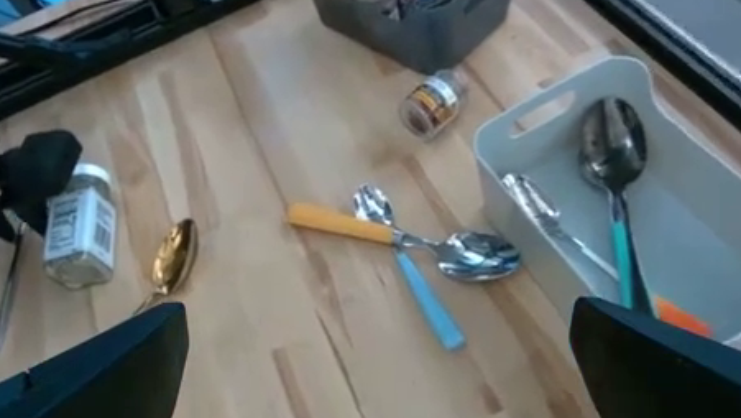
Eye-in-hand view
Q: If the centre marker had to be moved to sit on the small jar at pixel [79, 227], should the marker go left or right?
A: left
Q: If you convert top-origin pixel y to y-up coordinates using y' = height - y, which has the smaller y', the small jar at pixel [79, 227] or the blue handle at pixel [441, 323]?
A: the blue handle
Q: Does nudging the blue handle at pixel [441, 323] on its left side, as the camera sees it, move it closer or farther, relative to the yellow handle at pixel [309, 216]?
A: farther
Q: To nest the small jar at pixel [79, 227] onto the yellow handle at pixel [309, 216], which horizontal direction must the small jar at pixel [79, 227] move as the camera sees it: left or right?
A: right
